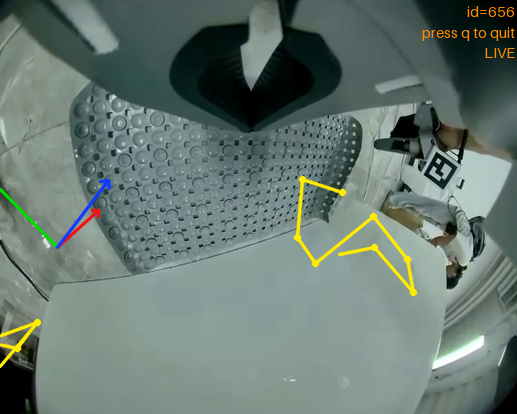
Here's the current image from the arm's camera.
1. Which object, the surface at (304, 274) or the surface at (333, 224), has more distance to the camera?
surface at (333, 224)
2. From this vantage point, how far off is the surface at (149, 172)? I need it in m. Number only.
0.179
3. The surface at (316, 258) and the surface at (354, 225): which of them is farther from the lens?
surface at (354, 225)
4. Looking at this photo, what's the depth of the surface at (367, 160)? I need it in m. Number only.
0.605
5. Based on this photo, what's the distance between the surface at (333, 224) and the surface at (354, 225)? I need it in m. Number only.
0.101
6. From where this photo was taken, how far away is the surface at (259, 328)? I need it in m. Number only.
0.207
